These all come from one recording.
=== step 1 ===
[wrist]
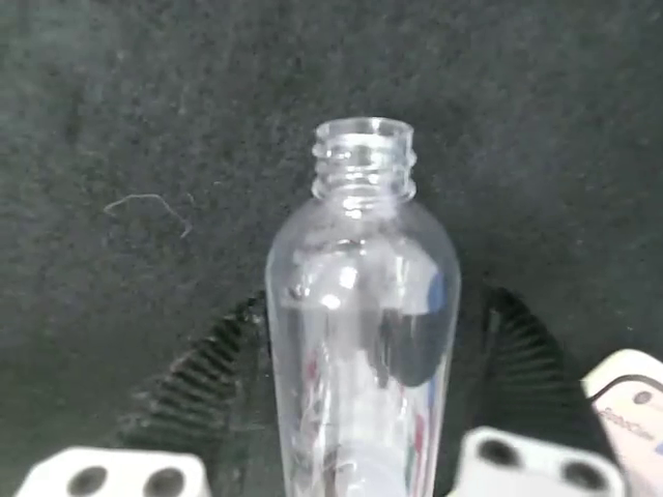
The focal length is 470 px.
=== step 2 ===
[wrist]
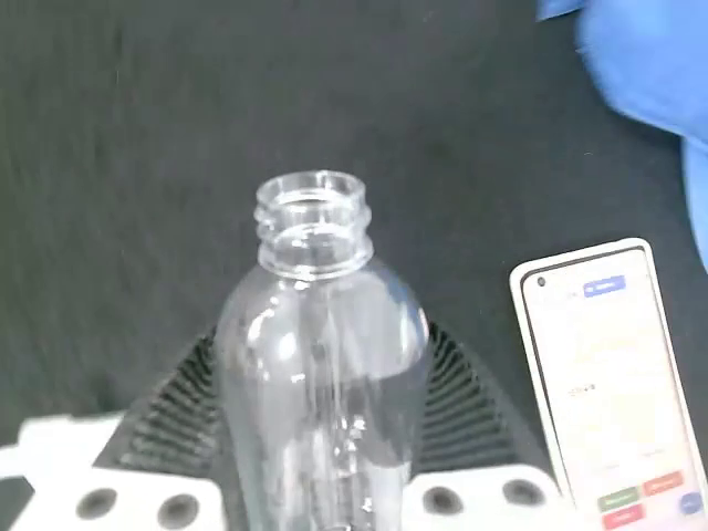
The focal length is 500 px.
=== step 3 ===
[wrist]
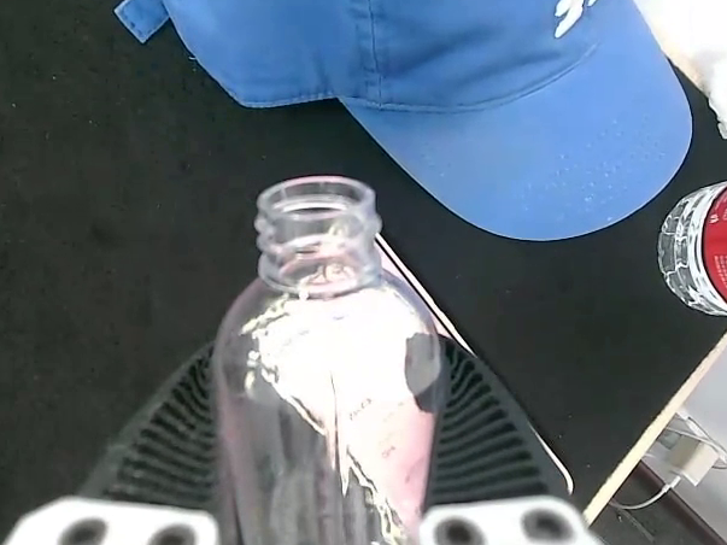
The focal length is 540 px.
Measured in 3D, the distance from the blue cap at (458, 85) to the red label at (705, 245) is 141 millimetres.
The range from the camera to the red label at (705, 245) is 257 millimetres.
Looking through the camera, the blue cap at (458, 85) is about 237 millimetres away.
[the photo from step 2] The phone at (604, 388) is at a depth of 257 millimetres.
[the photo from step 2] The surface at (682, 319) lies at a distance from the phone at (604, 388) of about 59 millimetres.
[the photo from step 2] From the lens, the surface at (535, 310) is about 253 millimetres away.
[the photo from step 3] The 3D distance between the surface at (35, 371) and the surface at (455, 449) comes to 208 millimetres.
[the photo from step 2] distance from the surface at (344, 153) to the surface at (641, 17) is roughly 149 millimetres
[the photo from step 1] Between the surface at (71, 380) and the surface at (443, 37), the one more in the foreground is the surface at (443, 37).
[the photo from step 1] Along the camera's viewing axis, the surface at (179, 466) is 77 millimetres out.
